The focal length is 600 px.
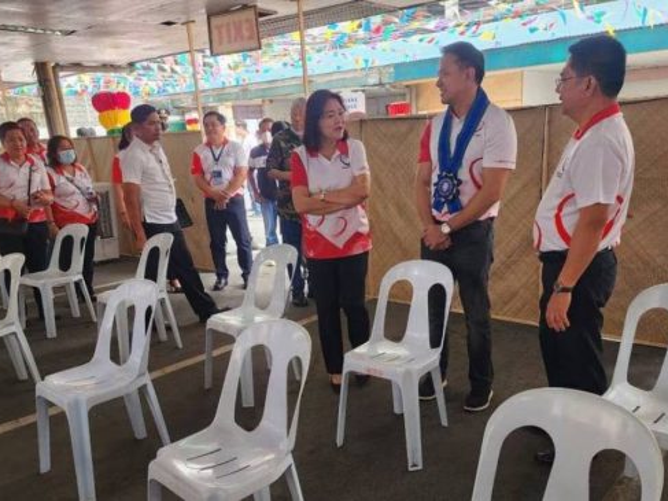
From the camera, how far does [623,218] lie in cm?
199

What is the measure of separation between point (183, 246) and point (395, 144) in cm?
161

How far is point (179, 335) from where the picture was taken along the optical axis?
396cm

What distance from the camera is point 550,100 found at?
34.9 ft

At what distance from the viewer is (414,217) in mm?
4237

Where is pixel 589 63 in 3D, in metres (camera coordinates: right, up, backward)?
(0.78, 0.57, -1.85)

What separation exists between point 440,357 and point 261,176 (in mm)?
2808

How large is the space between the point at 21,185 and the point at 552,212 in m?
3.50

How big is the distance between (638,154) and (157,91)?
1324 cm

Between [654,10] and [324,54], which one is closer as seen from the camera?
[654,10]

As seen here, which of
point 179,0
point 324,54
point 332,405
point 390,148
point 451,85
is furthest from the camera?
point 324,54

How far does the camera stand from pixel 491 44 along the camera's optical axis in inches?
349

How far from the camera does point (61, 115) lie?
25.8 feet

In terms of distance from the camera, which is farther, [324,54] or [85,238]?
[324,54]

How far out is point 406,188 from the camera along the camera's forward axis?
4220 mm

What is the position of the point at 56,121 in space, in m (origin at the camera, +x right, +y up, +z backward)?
(-3.63, 1.69, -7.83)

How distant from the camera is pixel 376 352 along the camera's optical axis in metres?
2.52

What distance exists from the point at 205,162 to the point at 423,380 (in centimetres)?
271

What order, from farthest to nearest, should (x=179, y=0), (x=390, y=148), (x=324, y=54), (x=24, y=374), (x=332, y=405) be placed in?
(x=324, y=54) > (x=179, y=0) > (x=390, y=148) > (x=24, y=374) > (x=332, y=405)

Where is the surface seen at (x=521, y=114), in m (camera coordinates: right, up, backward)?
(1.13, 0.82, -3.65)

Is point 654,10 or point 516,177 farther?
point 654,10

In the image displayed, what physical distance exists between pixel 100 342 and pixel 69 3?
149 inches

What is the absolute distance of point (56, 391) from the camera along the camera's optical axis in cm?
225
